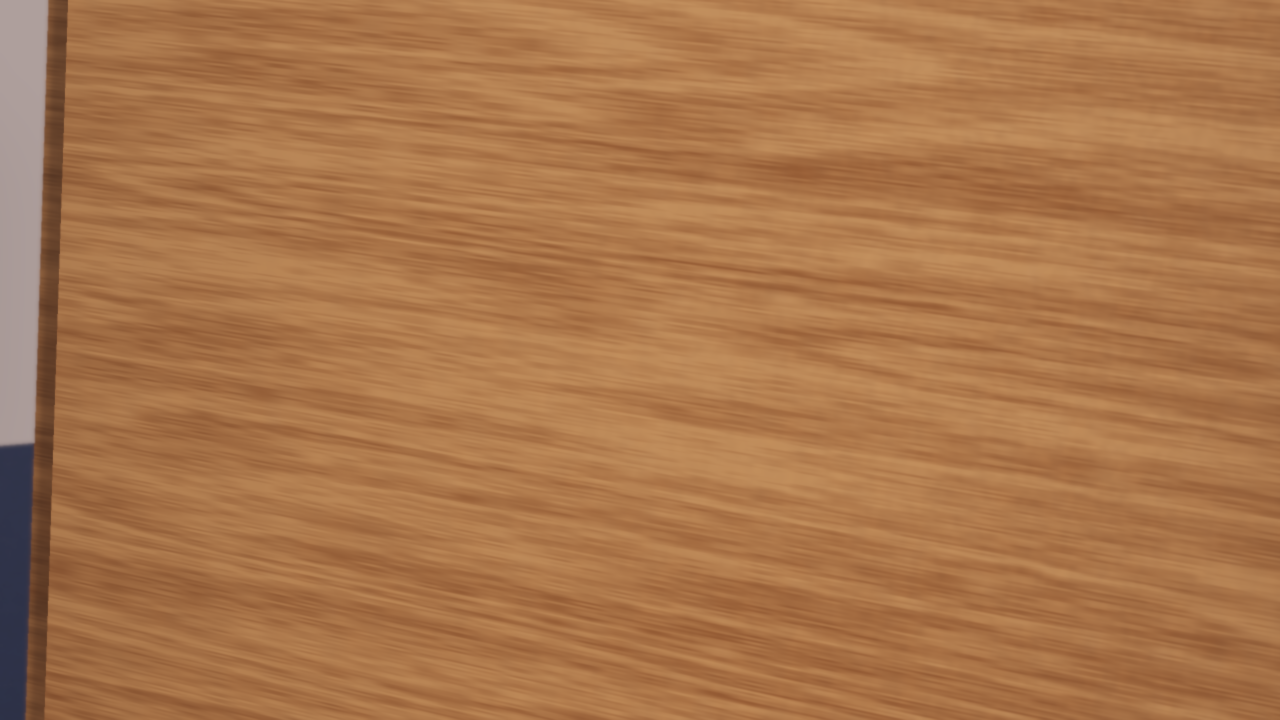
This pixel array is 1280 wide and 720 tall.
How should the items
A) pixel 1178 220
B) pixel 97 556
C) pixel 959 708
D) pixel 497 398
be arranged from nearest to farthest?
pixel 1178 220
pixel 959 708
pixel 497 398
pixel 97 556

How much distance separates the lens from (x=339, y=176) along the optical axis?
1.162 ft

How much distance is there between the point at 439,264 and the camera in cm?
34.9

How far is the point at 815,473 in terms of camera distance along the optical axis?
329mm

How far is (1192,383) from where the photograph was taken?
1.001 ft

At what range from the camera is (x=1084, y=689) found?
0.32 metres

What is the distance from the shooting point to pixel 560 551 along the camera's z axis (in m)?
0.35

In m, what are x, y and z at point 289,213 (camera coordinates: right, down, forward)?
(-0.057, -0.024, 0.359)

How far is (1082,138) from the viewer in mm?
306

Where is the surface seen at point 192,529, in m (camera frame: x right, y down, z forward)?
(-0.076, 0.029, 0.375)

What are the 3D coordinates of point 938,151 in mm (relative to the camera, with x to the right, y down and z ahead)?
(43, -30, 315)

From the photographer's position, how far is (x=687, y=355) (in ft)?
1.10

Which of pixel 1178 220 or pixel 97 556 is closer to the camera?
pixel 1178 220

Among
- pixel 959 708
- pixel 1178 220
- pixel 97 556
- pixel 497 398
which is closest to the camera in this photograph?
pixel 1178 220

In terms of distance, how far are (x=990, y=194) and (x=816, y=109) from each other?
2.9 cm

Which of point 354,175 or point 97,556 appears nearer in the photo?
point 354,175

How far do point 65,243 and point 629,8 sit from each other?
0.11m

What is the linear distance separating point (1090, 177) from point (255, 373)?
14.2 centimetres

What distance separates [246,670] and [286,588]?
1.7 centimetres

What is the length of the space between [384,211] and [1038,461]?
11.1 cm

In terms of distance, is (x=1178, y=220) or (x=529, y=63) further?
(x=529, y=63)

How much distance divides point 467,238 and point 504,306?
0.01 meters

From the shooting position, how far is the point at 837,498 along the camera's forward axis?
12.91 inches
